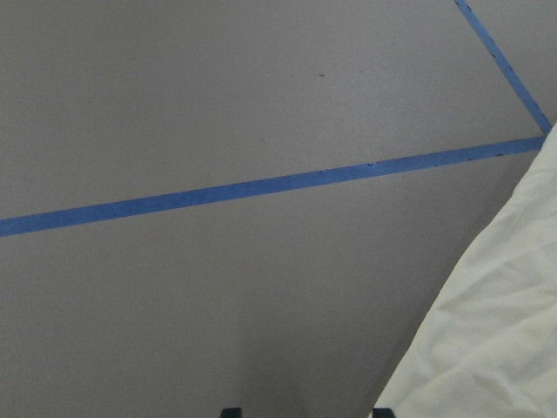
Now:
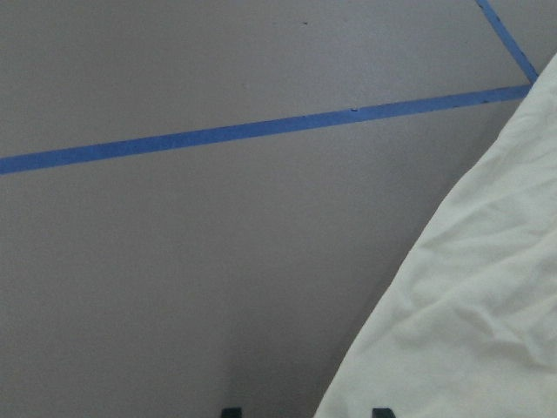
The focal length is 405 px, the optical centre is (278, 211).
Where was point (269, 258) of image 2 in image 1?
[288, 319]
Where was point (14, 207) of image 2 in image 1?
[38, 267]
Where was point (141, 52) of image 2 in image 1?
[162, 106]
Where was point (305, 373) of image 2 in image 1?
out of view
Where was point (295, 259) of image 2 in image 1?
[314, 320]
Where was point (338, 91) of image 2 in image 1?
[354, 145]
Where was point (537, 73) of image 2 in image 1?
[550, 124]
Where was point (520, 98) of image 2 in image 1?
[534, 151]
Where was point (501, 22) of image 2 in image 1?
[514, 71]
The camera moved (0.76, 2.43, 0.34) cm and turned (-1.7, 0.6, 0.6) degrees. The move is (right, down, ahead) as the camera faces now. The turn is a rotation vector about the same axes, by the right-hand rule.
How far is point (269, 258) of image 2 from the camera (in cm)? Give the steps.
Same point in image 1: (288, 319)
Lens distortion: small
Corrected for the turn = (288, 319) rotated by (1.7, -0.6, -0.6) degrees = (285, 306)
Parallax in y = 306 - 258 = 48 px
Pixels from centre = 306 - 211 = 95 px
Depth = (focal length * move down - pixels from centre * move ahead) / parallax = (405 * 2.43 - 95 * 0.34) / 48 = (984.15 - 32.3) / 48 = 951.85 / 48 = 19.8 cm
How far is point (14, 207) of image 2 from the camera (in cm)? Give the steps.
Same point in image 1: (38, 267)
Lens distortion: small
Corrected for the turn = (38, 267) rotated by (1.7, -0.6, -0.6) degrees = (34, 258)
Parallax in y = 258 - 207 = 51 px
Pixels from centre = 258 - 211 = 47 px
Depth = (focal length * move down - pixels from centre * move ahead) / parallax = (405 * 2.43 - 47 * 0.34) / 51 = (984.15 - 15.98) / 51 = 968.17 / 51 = 19.0 cm
